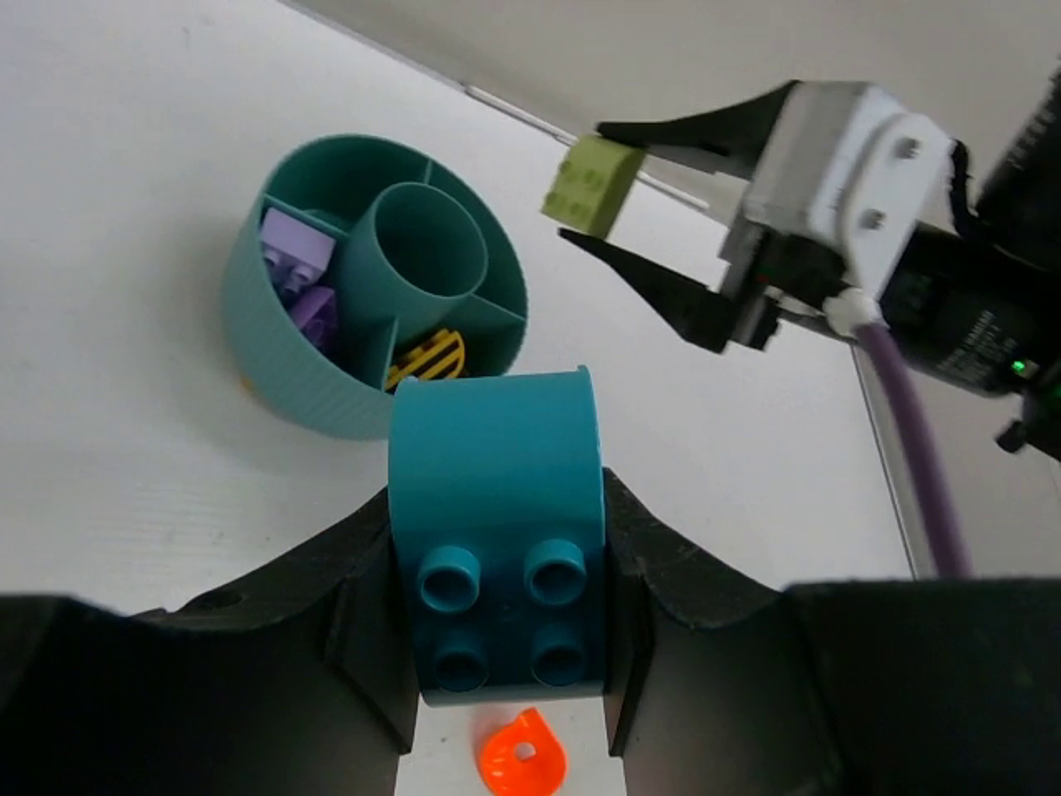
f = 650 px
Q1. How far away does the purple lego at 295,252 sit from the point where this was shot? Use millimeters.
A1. Somewhere near 292 millimeters.

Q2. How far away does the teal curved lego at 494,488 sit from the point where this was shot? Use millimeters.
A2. Somewhere near 99 millimeters.

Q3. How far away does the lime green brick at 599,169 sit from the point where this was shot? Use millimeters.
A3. Somewhere near 304 millimeters.

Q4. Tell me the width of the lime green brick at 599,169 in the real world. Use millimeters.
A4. It measures about 36 millimeters.

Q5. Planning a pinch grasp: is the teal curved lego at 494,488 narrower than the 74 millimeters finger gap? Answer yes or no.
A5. yes

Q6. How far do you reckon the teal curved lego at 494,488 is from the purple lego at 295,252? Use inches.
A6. Just about 9.2 inches.

